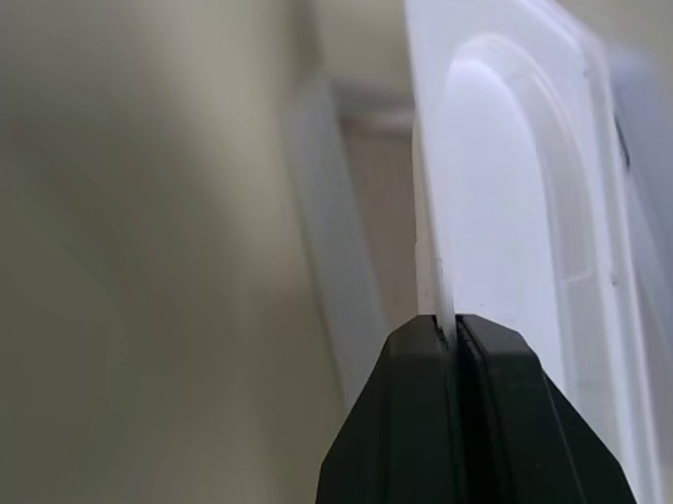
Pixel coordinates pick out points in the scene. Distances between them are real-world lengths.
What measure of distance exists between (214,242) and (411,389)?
7.3 centimetres

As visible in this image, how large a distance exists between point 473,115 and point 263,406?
0.088 meters

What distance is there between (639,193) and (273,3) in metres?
0.217

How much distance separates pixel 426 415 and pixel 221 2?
4.84 inches

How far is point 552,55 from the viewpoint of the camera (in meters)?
0.170

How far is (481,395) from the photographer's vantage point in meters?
0.070

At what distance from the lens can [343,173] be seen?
157mm

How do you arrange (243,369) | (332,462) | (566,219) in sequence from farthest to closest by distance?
(566,219) > (243,369) > (332,462)

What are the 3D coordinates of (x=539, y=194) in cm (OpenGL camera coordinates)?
(5.8, 1.6, -16.2)

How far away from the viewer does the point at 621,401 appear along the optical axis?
0.578ft

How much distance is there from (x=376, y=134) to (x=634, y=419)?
12.3 cm

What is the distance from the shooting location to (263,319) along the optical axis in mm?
134

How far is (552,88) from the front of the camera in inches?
6.56

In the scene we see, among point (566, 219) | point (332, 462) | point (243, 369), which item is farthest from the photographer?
point (566, 219)

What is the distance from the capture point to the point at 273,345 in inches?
5.25

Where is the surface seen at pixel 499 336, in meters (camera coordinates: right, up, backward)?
(0.023, -0.012, -0.081)

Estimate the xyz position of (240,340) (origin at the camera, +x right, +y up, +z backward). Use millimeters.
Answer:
(-20, -19, -129)

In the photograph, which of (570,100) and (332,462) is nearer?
(332,462)

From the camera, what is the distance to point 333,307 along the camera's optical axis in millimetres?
145

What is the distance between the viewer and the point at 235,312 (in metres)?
0.130

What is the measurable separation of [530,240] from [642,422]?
0.267ft

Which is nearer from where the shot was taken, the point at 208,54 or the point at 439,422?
the point at 439,422
